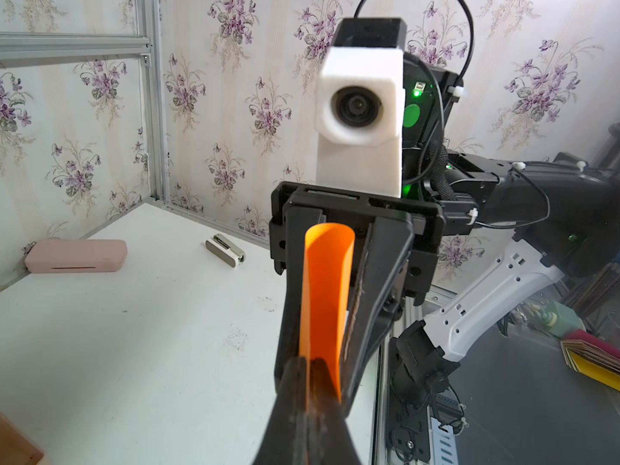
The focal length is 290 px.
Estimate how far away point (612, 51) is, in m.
0.505
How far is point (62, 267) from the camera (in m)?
0.577
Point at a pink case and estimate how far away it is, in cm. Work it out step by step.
Position in the image: (55, 256)
Edge pixels: (76, 239), (76, 272)
Size in the image = 272 - 239 = 33 px
Real size ~ 7.0 cm
Depth = focal length * real size / size in the image = 290 * 7.0 / 33 = 61.5 cm
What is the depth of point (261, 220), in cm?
87.1
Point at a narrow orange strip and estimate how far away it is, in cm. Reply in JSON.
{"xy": [328, 235], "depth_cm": 9.6}
